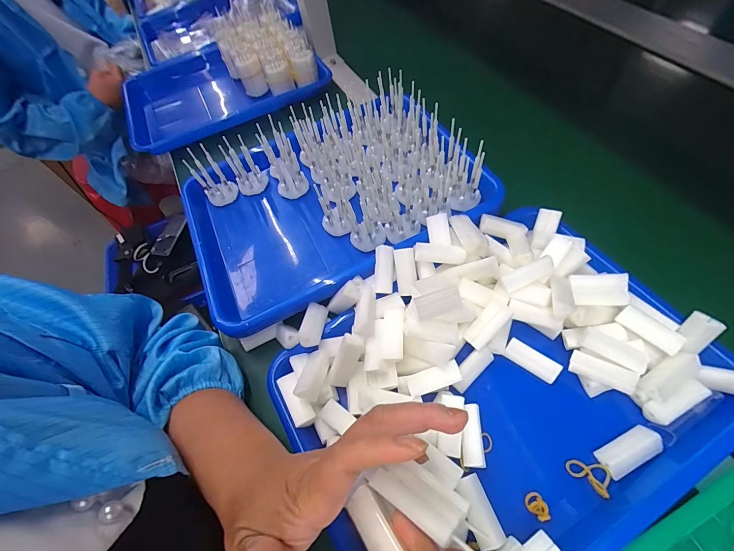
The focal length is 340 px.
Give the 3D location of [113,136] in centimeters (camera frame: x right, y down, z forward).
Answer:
(-58.1, -31.9, 78.4)

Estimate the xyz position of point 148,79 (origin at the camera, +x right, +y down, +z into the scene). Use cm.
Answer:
(-40.1, -35.9, 62.9)

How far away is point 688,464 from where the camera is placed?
242 millimetres

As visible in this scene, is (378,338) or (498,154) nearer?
(378,338)

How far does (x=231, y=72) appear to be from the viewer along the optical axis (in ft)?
2.026

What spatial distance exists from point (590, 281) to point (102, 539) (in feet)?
1.223

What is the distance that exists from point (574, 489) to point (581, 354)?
101mm

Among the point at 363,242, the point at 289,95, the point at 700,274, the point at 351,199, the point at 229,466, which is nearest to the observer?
the point at 229,466

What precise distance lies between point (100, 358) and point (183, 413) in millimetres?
75

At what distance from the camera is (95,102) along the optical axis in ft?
2.365

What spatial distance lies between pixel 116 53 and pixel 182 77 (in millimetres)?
293

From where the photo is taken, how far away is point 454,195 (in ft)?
1.265

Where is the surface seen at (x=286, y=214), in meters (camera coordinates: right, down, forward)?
(-0.102, -0.078, 0.434)

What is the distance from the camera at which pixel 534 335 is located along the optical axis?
1.044 feet

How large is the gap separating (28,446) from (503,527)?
0.950ft

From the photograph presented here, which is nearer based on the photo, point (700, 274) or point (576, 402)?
point (576, 402)

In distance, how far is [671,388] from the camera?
0.856ft

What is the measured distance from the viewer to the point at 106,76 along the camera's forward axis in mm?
724

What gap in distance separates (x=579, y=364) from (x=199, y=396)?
31.6cm

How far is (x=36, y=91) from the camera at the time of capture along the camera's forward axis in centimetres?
70.9

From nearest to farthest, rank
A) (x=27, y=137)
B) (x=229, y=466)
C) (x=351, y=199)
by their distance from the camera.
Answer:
(x=229, y=466) → (x=351, y=199) → (x=27, y=137)

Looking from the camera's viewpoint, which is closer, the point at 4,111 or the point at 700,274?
the point at 4,111

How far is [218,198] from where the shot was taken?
17.08 inches
